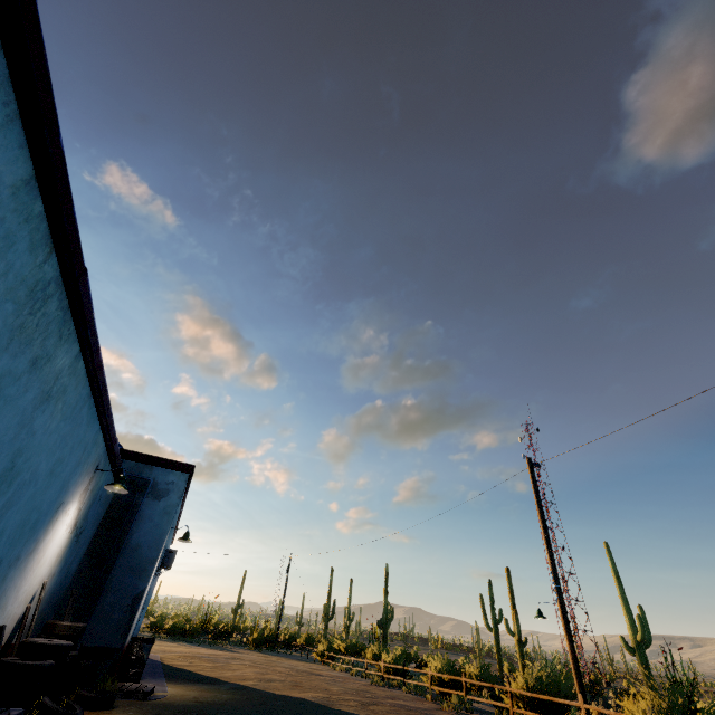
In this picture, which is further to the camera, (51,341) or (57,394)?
(57,394)

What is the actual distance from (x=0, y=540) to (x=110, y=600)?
5554 millimetres

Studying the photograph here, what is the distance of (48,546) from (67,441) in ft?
7.54

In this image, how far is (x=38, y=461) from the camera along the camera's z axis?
4598 millimetres

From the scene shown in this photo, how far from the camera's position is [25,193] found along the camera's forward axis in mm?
2793

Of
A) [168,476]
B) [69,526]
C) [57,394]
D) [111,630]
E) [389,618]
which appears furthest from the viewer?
[389,618]

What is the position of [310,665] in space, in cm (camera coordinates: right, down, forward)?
(-349, 2261, 2627)

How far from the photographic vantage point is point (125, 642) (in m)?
8.35

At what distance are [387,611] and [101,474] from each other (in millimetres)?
43926

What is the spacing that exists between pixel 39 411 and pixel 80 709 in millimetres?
4668

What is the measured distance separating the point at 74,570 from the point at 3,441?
6.73 metres

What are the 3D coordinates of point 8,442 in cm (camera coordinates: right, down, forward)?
(-368, 90, 377)

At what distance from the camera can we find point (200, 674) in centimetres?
1302

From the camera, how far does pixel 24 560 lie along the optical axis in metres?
5.24

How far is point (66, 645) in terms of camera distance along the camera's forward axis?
18.0ft

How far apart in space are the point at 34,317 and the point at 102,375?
2264mm

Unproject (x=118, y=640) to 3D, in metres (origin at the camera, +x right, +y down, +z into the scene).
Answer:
(-5.41, 6.42, 8.11)

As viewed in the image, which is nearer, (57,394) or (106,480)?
(57,394)

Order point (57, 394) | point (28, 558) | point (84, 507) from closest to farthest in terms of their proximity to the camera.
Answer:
point (57, 394) → point (28, 558) → point (84, 507)

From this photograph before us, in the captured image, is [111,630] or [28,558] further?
[111,630]

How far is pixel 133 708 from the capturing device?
661cm

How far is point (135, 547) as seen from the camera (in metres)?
9.12

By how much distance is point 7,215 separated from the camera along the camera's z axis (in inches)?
106
